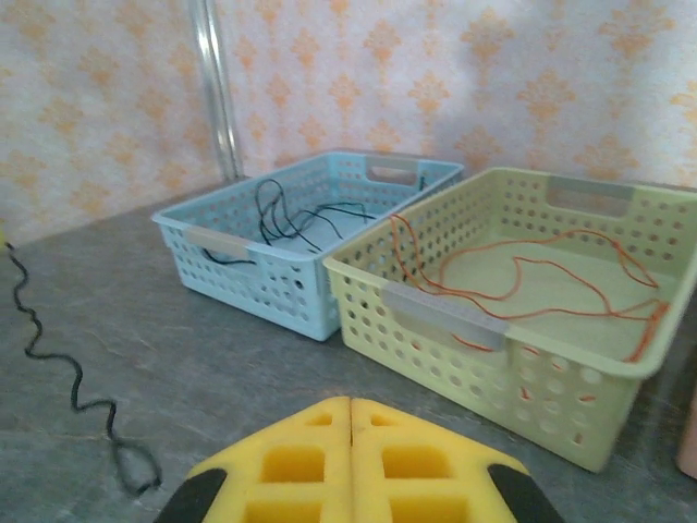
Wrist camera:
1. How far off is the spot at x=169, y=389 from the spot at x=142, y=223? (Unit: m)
Roughly 0.40 m.
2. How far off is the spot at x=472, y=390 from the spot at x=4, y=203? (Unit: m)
Roughly 0.67 m.
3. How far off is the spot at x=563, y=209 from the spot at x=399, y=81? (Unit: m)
Roughly 0.27 m.
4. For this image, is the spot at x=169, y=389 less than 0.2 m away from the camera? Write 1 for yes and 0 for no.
0
